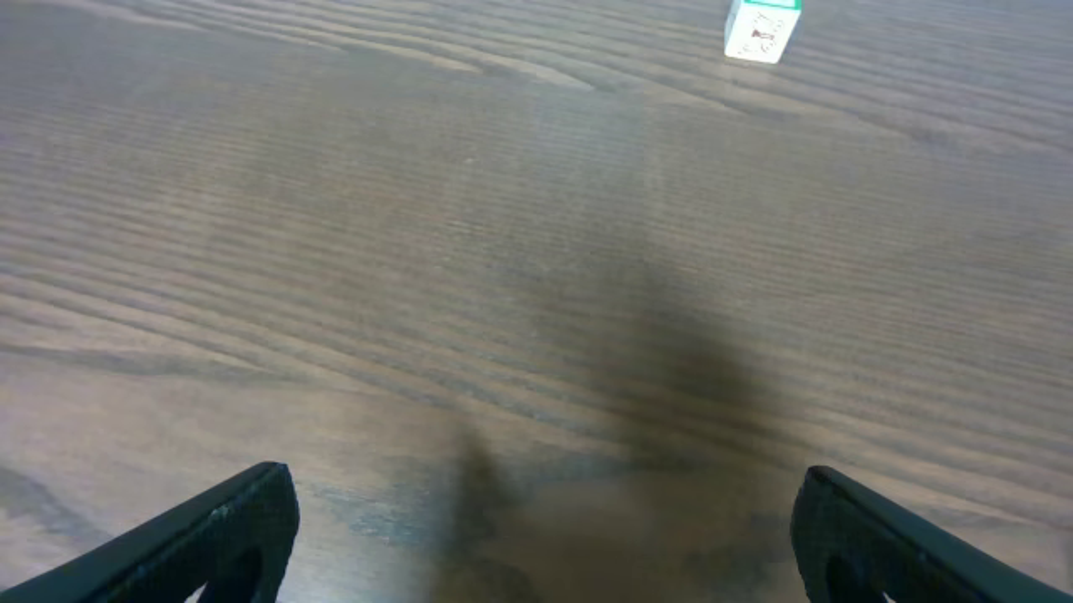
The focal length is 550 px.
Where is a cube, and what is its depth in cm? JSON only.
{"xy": [755, 30], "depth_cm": 28.4}
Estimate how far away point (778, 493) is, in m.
0.18
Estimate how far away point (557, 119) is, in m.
0.27
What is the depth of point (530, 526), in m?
0.17
